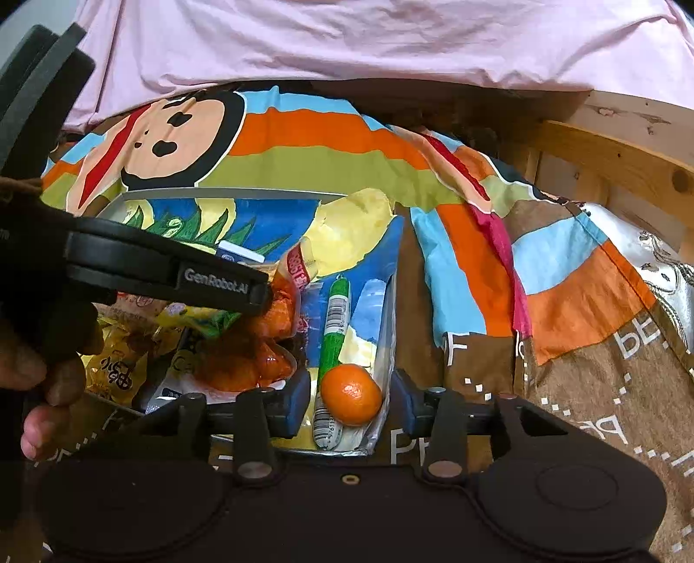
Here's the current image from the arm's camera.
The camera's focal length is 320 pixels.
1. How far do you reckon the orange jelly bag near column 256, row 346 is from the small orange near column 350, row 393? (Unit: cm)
6.7
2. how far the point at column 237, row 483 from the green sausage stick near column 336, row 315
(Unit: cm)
18.1
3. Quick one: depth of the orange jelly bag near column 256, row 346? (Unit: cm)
19.0
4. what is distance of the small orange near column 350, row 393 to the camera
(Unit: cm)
15.9
